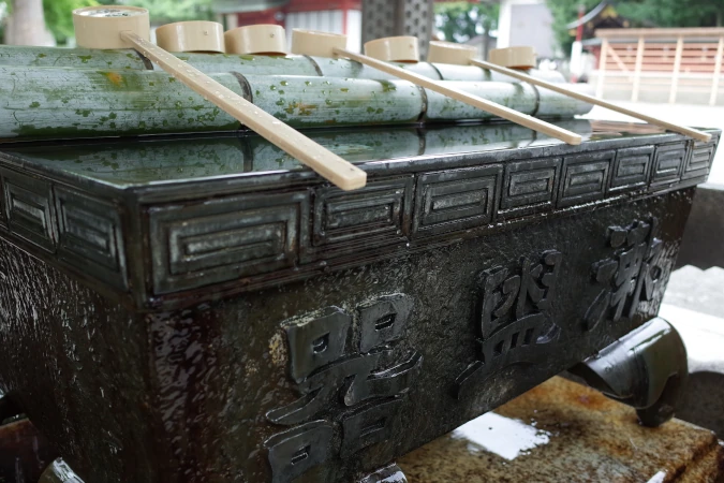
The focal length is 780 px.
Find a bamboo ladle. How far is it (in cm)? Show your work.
Location: (230, 102)
Opposite edges: (75, 10), (363, 186)
Apparent size = √((363 − 75)² + (186 − 10)²) = 338 px
True size ≈ 33.2 cm
Distance from the camera = focal length × true size ÷ apparent size = 780 × 33.2 ÷ 338 = 76.6 cm
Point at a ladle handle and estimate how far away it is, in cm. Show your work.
Location: (466, 98)
Opposite edges: (335, 48), (581, 141)
Apparent size = √((581 − 335)² + (141 − 48)²) = 263 px
True size ≈ 31.9 cm
Distance from the camera = focal length × true size ÷ apparent size = 780 × 31.9 ÷ 263 = 94.6 cm
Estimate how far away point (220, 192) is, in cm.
62.7
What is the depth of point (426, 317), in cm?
86.4
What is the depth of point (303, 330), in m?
0.73
